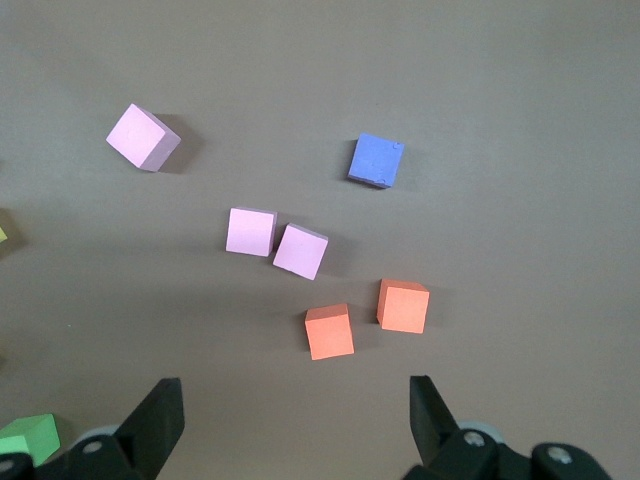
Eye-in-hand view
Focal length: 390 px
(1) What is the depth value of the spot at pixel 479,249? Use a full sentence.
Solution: Seen from the camera, the spot at pixel 479,249 lies at a depth of 59.1 centimetres.
